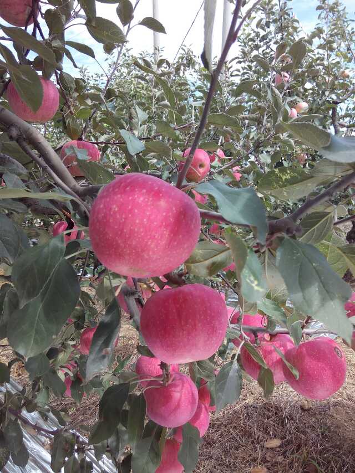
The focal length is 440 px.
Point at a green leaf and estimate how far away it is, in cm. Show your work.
Pixel: (45, 313)
Edges: (17, 350), (74, 270)
Apparent size = sqrt((74 - 17)^2 + (350 - 270)^2) = 98 px
Actual size: about 7.9 cm
Depth = focal length * actual size / apparent size = 440 * 7.9 / 98 = 35.5 cm
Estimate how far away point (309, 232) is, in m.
0.369
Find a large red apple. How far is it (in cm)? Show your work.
Pixel: (143, 226)
Edges: (90, 220), (198, 231)
Apparent size = sqrt((198 - 90)^2 + (231 - 220)^2) = 109 px
Actual size: about 8.4 cm
Depth = focal length * actual size / apparent size = 440 * 8.4 / 109 = 33.9 cm
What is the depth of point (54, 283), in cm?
35.9
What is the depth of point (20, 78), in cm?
44.5
